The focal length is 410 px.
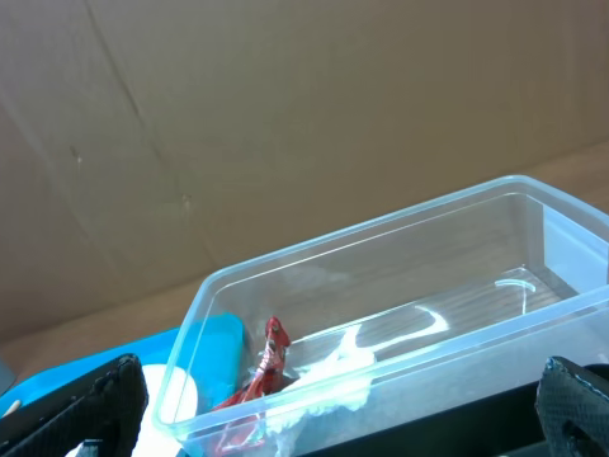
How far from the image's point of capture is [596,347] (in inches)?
9.45

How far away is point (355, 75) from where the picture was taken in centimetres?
55.8

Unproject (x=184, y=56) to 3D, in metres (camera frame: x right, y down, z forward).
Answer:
(-0.151, -0.220, 0.537)

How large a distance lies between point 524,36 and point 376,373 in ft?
1.792

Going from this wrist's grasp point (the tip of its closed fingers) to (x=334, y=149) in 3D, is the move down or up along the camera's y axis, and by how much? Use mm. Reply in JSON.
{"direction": "up", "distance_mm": 149}

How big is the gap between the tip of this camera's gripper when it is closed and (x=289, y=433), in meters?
0.191

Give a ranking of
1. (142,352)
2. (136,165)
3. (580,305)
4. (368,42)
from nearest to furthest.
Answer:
1. (580,305)
2. (142,352)
3. (368,42)
4. (136,165)

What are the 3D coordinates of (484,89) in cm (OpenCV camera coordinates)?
(26.1, -20.2, 57.5)

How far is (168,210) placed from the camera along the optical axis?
2.021ft

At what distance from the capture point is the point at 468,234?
1.294ft

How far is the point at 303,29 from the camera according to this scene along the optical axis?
533mm

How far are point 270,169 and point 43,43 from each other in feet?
1.022

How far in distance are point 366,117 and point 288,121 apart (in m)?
0.110

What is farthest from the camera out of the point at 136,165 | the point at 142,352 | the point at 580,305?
the point at 136,165

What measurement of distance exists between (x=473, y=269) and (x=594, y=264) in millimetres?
132

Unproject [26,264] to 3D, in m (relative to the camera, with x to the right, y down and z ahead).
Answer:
(-0.405, 0.053, 0.634)

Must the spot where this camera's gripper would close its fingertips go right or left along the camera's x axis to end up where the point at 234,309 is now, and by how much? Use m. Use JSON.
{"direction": "left", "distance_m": 0.076}

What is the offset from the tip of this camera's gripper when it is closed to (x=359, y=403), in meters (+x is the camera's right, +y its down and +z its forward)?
(0.026, 0.073, 0.156)

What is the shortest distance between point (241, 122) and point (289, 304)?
0.906 ft

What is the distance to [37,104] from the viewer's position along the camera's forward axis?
0.550 meters

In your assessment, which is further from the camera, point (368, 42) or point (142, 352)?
point (368, 42)

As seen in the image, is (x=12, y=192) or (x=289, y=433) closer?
(x=289, y=433)

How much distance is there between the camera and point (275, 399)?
0.240m

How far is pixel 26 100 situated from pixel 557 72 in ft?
2.384

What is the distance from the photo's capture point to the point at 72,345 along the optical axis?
60.1 centimetres

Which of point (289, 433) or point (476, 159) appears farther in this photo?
point (476, 159)

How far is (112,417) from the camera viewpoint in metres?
0.086
